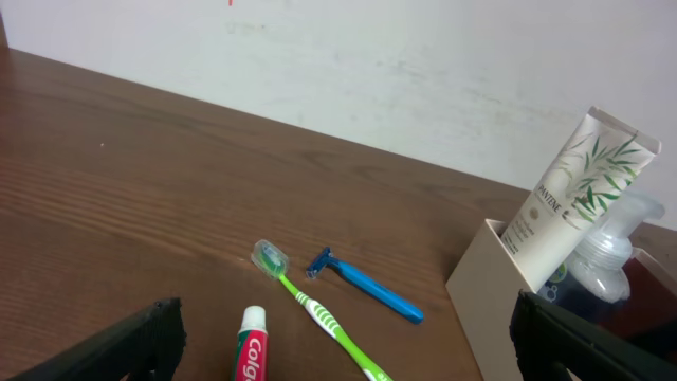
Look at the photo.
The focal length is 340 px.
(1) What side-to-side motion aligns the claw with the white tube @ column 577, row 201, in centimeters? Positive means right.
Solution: 17.0
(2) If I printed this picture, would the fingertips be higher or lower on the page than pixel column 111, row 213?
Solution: lower
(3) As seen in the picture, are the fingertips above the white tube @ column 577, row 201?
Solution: no
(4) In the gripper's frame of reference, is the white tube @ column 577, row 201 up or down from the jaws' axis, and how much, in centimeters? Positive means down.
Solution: 4.2
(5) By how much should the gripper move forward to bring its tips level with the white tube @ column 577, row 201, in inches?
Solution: 5.8
